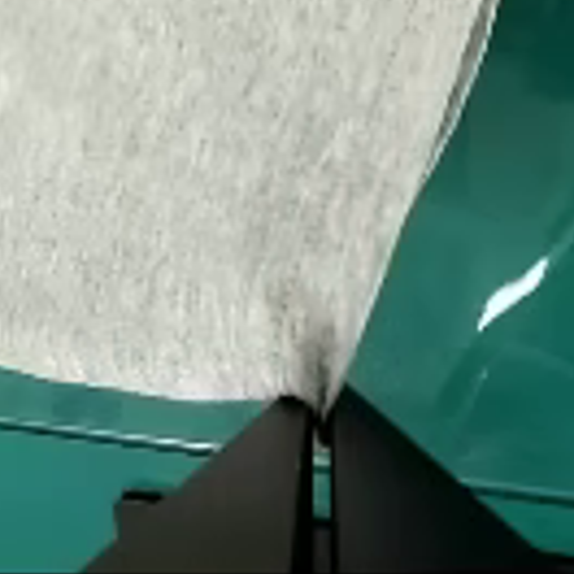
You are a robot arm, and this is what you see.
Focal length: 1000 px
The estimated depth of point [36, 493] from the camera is 36.2 centimetres.
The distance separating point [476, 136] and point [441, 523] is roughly 16.2 centimetres.
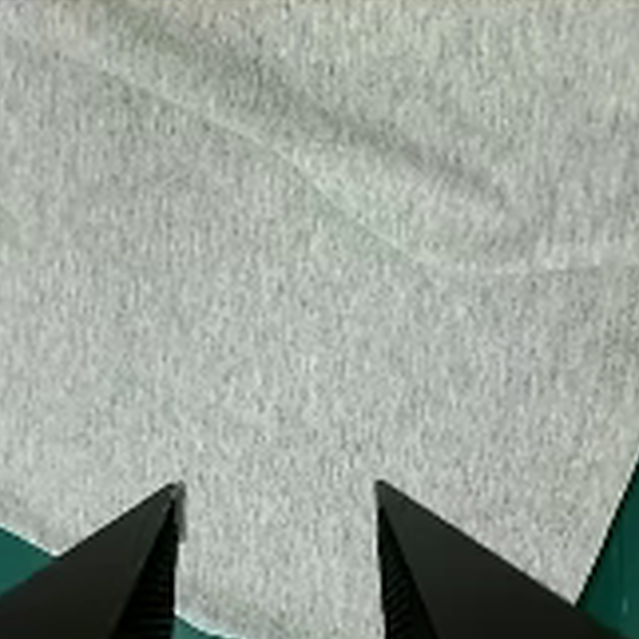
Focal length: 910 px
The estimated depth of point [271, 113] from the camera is 32.0 centimetres.
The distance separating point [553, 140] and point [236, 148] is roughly 10.6 centimetres.
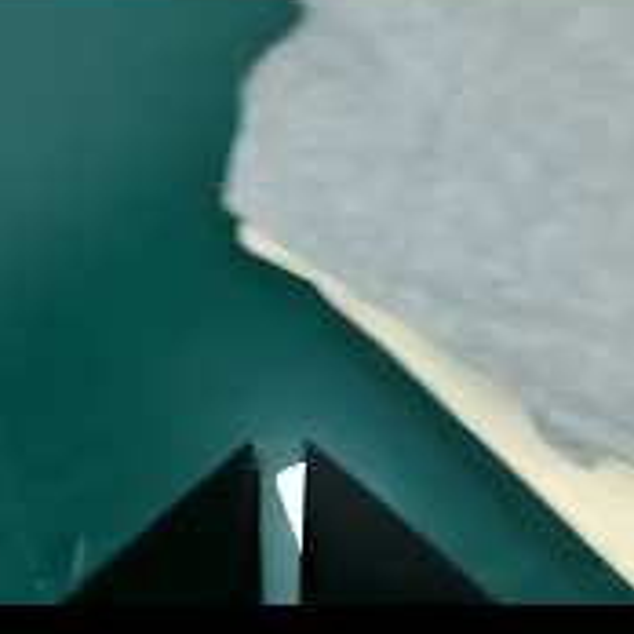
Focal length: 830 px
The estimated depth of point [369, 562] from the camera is 11.4 centimetres.
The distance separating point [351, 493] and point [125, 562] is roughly 4.2 centimetres.
